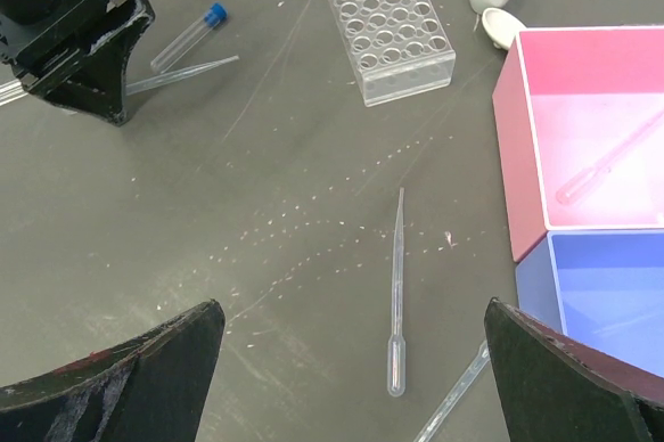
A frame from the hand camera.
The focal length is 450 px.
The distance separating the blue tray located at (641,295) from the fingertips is 10.2 inches.
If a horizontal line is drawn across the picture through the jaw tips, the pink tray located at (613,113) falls above it.
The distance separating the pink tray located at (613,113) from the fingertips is 12.8 inches.
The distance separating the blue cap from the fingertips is 14.4 inches.
